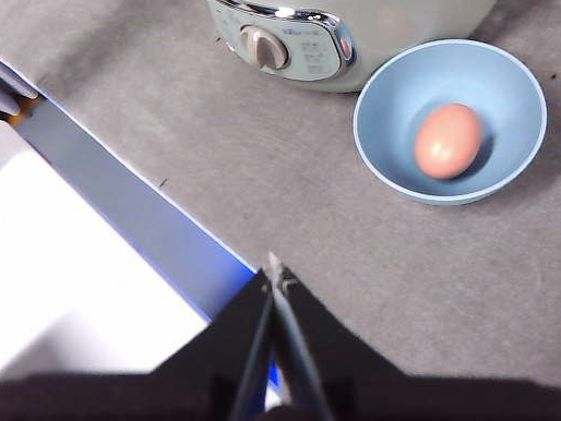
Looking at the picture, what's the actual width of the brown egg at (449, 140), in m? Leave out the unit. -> 0.041
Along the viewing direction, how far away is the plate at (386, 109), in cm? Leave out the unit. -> 37.4
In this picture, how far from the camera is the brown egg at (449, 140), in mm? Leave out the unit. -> 336
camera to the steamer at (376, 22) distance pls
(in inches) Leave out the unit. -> 12.8
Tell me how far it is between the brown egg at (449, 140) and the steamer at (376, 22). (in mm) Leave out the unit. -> 93
